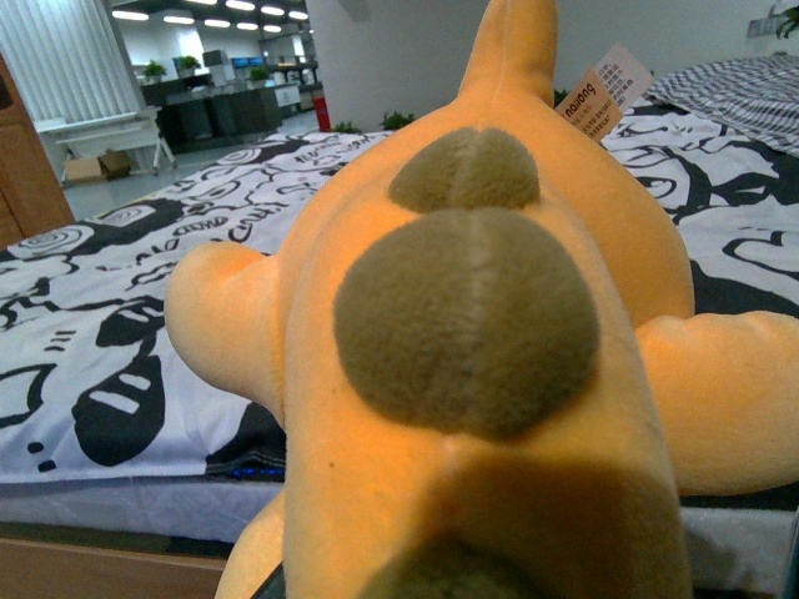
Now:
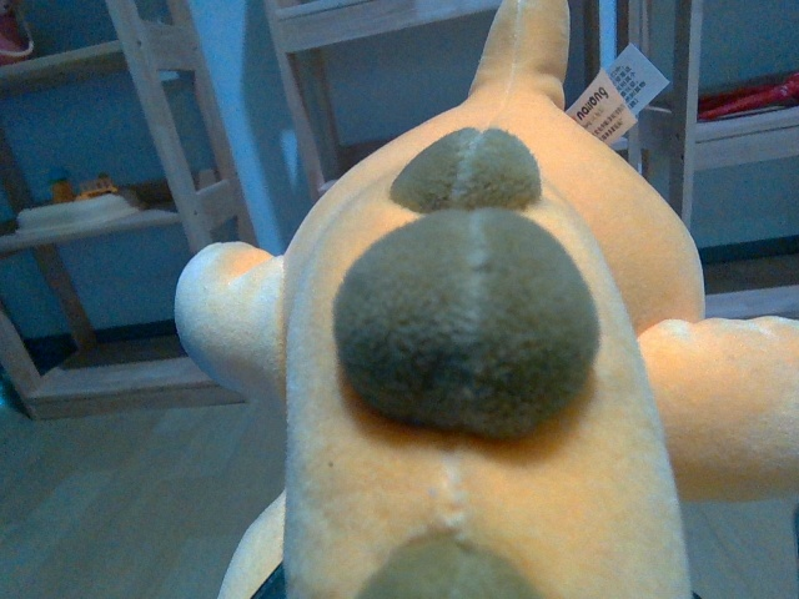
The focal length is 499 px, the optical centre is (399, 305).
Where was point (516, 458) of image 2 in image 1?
moved
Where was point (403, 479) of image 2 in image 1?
moved
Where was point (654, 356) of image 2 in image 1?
moved
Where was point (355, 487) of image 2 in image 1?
moved
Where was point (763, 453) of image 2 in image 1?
moved
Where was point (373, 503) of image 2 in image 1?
moved
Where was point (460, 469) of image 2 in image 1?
moved
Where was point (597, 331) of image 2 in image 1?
on the gripper
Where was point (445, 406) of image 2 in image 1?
on the gripper
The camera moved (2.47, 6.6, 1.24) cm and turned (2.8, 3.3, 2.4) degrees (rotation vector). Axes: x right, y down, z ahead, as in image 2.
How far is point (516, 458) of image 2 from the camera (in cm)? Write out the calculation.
In image 1: it moved, so can't triangulate
Estimated depth ≈ 6.3 cm
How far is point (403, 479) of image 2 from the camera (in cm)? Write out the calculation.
In image 1: it moved, so can't triangulate
Estimated depth ≈ 6.2 cm
